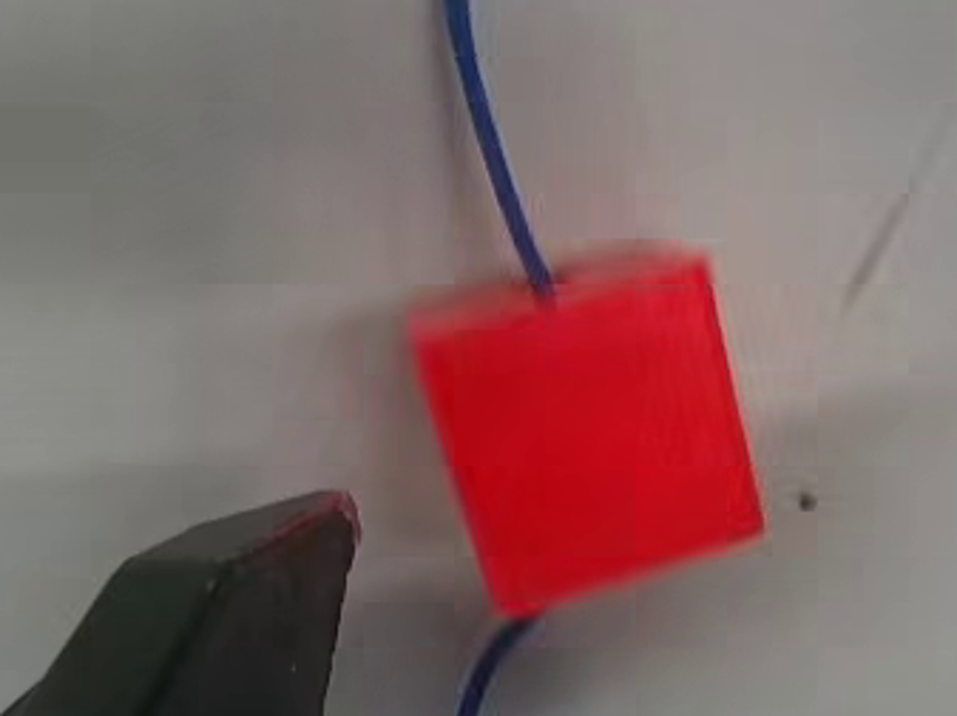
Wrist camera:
Q1. Quick one: depth of the red cube? In millimetres, please.
A1. Roughly 103 mm from the viewpoint.

Q2. will need to grip the red cube, how wide is it
In millimetres, please.
A2. Approximately 28 mm.

